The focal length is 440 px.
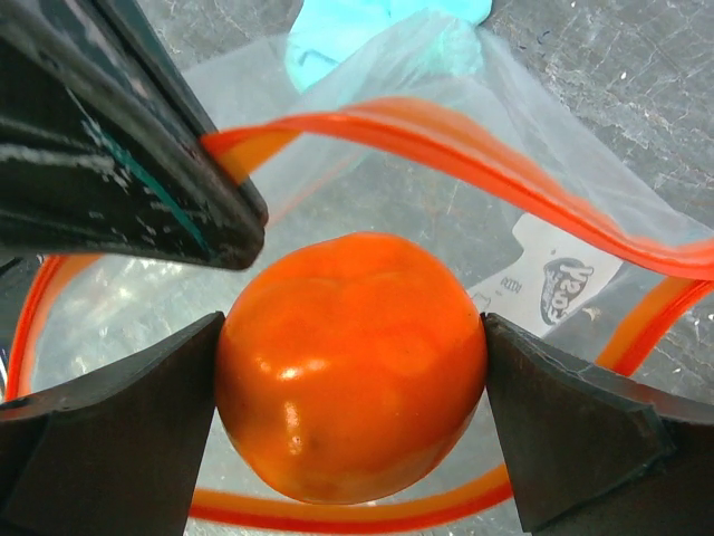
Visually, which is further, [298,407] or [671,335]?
[671,335]

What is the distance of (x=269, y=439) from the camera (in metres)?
0.11

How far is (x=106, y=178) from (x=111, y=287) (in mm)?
326

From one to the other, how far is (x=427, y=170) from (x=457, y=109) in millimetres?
55

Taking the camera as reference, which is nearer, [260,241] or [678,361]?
[260,241]

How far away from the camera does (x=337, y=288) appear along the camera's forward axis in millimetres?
119

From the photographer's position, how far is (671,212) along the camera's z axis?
305mm

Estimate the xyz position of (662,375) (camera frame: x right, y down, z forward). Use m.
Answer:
(0.203, 0.071, 0.286)

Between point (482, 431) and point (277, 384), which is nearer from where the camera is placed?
point (277, 384)

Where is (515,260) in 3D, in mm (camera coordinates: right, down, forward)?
(114, -6, 312)

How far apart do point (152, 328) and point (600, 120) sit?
380mm

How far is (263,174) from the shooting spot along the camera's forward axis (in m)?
0.35

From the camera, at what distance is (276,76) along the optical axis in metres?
0.37

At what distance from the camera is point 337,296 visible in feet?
0.38

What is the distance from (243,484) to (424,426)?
0.823 ft

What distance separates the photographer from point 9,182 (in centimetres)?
6.9

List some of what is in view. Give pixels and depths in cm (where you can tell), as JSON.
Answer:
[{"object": "orange round fruit", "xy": [351, 363], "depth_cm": 10.7}, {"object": "clear zip-top bag", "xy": [446, 223]}, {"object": "red zipper", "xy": [469, 145]}]

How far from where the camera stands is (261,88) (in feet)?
1.21
